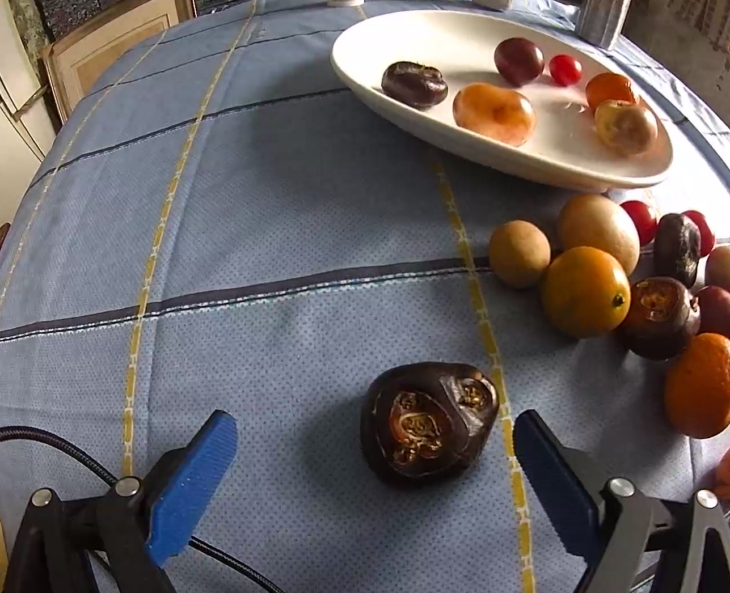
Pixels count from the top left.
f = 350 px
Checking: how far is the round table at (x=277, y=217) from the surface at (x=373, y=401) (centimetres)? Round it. Best guess: 10 cm.
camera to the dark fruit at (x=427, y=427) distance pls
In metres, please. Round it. The depth is 0.10 m.
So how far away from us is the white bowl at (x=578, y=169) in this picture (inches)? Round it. It's about 5 in away.
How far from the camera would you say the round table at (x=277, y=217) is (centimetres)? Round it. About 17 cm from the camera.
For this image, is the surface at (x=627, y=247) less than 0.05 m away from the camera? no
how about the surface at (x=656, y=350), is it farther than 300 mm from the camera no
